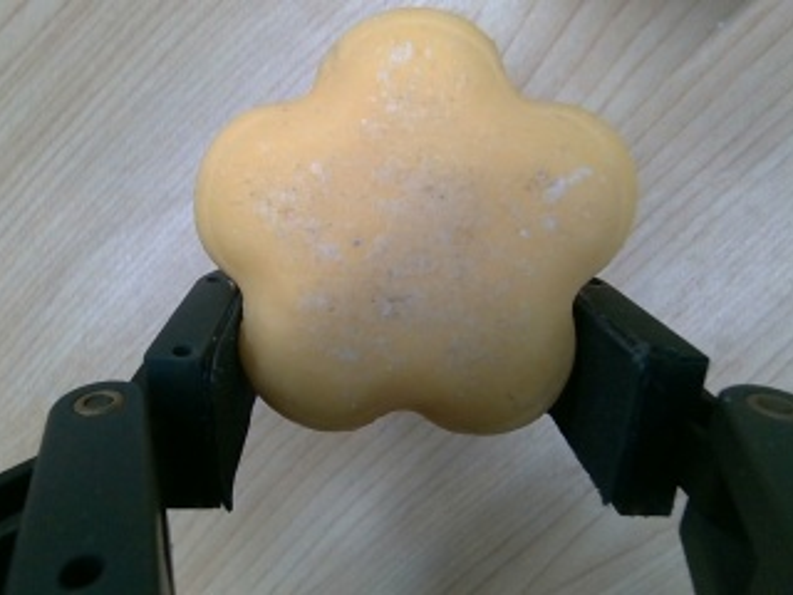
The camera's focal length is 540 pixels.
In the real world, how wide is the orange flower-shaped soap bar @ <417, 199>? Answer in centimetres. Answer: roughly 5.2 centimetres
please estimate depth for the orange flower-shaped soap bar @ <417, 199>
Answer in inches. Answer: roughly 2.4 inches
